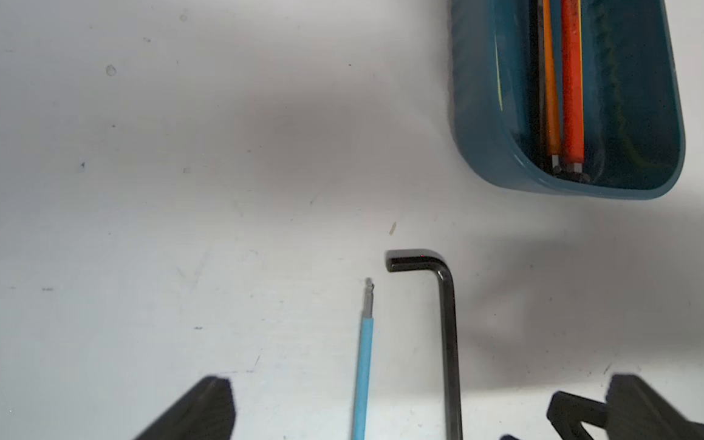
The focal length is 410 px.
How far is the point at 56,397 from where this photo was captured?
20.9cm

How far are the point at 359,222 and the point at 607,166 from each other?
0.199 metres

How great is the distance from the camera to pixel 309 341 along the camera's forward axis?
0.775 feet

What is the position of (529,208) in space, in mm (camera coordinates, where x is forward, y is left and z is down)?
(282, -130, -8)

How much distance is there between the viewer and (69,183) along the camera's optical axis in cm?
21.6

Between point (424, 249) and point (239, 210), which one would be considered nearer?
point (239, 210)

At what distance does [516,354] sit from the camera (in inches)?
10.52

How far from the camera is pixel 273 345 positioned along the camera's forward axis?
0.760ft

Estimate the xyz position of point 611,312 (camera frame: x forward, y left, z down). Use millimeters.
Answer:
(291, -196, 66)

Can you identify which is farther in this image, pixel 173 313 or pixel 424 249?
pixel 424 249

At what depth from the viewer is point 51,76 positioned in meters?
0.218

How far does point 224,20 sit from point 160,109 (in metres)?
0.061

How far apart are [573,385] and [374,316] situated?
5.98 inches

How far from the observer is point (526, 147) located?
0.284 meters

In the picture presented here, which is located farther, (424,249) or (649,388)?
(424,249)

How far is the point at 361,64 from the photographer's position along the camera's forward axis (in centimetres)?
26.1

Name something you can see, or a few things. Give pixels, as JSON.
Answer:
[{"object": "teal storage box", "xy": [476, 56]}]

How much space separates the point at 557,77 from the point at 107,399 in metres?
0.328
